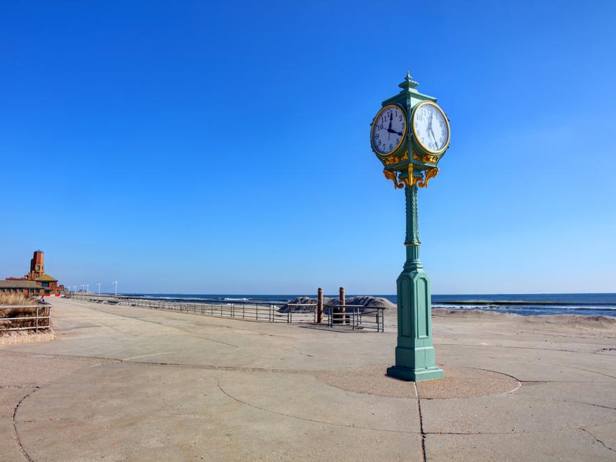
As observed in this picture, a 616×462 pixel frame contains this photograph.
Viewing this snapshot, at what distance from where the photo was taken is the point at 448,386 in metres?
7.06

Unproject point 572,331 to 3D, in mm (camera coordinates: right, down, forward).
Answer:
(11893, 4516, 20059)

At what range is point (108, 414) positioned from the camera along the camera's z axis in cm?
541

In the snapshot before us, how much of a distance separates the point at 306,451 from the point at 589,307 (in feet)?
237

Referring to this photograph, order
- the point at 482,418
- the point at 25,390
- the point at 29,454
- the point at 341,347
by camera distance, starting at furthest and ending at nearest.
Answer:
the point at 341,347, the point at 25,390, the point at 482,418, the point at 29,454

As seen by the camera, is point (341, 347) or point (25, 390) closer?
point (25, 390)

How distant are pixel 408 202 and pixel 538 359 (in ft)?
16.4

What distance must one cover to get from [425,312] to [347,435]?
12.3ft

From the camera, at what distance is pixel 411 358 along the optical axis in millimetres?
7646

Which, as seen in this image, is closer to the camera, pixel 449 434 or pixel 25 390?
pixel 449 434

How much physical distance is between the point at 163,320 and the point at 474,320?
1987 cm

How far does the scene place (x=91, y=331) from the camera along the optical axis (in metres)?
15.8

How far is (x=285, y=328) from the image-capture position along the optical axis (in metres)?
18.8

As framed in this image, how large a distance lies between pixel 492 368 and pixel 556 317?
2557cm

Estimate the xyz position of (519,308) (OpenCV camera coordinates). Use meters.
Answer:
(28.99, 10.61, 60.82)

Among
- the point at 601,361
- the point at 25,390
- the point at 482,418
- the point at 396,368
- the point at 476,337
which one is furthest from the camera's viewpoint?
the point at 476,337

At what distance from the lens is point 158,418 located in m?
5.22

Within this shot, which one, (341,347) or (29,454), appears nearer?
(29,454)

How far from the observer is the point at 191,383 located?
23.6 ft

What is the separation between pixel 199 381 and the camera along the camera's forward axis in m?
7.41

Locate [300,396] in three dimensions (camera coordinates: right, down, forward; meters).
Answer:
(-0.11, 2.43, 6.39)

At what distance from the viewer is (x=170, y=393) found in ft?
21.3

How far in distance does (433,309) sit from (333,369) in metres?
37.4
